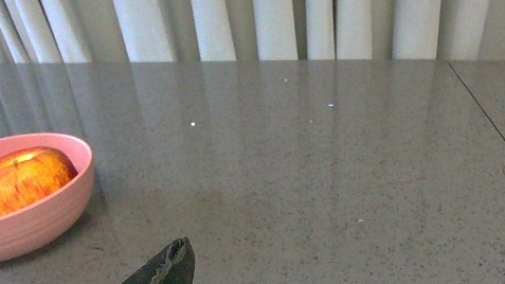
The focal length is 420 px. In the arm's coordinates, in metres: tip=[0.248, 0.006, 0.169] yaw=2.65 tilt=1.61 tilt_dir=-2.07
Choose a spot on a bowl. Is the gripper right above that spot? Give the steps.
Bowl: at (14, 234)
Where the gripper would land: below the picture
Offset right in the picture ~ -0.218 m
Offset up in the picture ~ 0.147 m
Picture right, in the arm's axes = (cos(yaw), sin(yaw)) = (cos(2.65), sin(2.65)) = (-0.882, 0.472)
Picture up, in the arm's axes = (-sin(yaw), cos(yaw)) = (-0.472, -0.882)
Move = offset right * picture right + offset up * picture up = -0.218 * (-0.882, 0.472) + 0.147 * (-0.472, -0.882) = (0.123, -0.233) m
Target = tip + move = (0.248, 0.006) + (0.123, -0.233) = (0.371, -0.227) m
Length of the move = sqrt(0.123**2 + (-0.233)**2) = 0.263 m
Lined up (within 0.02 m)? 0.263 >= 0.02, so no
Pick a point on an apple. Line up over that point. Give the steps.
Apple: at (28, 174)
Where the gripper would land: below the picture
Offset right in the picture ~ -0.229 m
Offset up in the picture ~ 0.193 m
Picture right, in the arm's axes = (cos(yaw), sin(yaw)) = (cos(2.65), sin(2.65)) = (-0.882, 0.472)
Picture up, in the arm's axes = (-sin(yaw), cos(yaw)) = (-0.472, -0.882)
Move = offset right * picture right + offset up * picture up = -0.229 * (-0.882, 0.472) + 0.193 * (-0.472, -0.882) = (0.111, -0.278) m
Target = tip + move = (0.248, 0.006) + (0.111, -0.278) = (0.359, -0.272) m
Length of the move = sqrt(0.111**2 + (-0.278)**2) = 0.299 m
Lined up before the move (within 0.02 m)? 0.299 >= 0.02, so no
